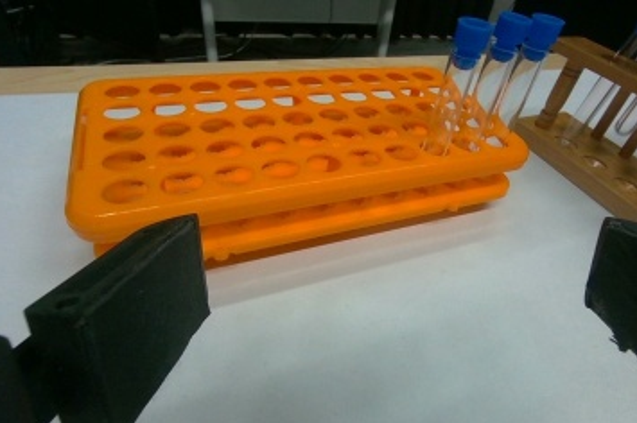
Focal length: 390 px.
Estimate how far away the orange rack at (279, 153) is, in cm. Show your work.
Real size ≈ 23.8 cm
Edge pixels: (70, 173), (526, 154)
Size in pixels = √((526 - 70)² + (173 - 154)²) = 456 px
Distance from the camera = focal length × real size / size in pixels = 390 × 23.8 / 456 = 20.4 cm
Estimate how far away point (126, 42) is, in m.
1.473
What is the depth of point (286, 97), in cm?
25.2
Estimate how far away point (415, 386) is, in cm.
16.9
